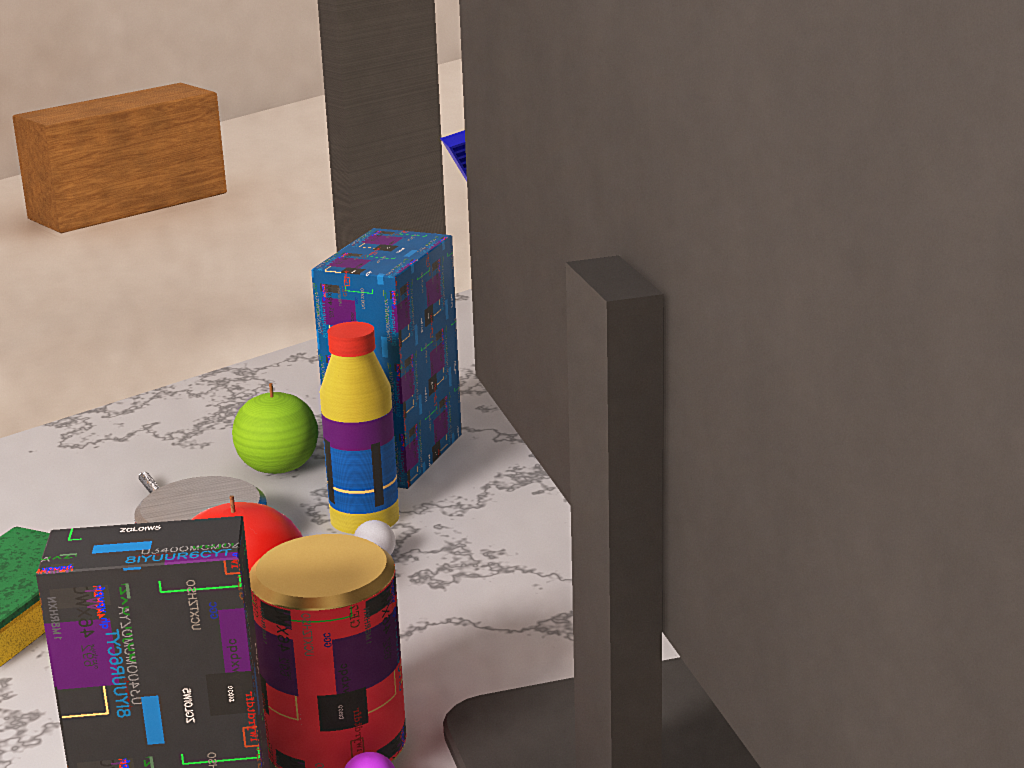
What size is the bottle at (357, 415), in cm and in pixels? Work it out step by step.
True size ≈ 13.3 cm
Edges: (350, 322), (365, 521)
Apparent size = √((365 - 350)² + (521 - 322)²) = 200 px
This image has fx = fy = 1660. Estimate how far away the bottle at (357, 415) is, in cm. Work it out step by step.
Distance = focal length · true size / apparent size = 1660 · 13.3 / 200 = 110.4 cm
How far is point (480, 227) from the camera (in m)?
0.987
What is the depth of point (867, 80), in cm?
49.9
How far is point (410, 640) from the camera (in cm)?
97.8
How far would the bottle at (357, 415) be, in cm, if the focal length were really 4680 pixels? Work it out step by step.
Distance = focal length · true size / apparent size = 4680 · 13.3 / 200 = 311.2 cm
